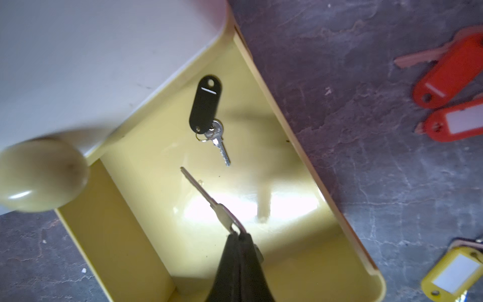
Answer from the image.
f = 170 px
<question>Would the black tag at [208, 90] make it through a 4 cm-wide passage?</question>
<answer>yes</answer>
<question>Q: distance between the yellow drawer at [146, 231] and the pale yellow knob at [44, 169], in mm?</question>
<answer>157 mm</answer>
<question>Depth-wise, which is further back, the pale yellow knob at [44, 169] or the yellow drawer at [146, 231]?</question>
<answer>the yellow drawer</answer>
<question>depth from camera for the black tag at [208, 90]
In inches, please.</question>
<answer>5.9 in</answer>
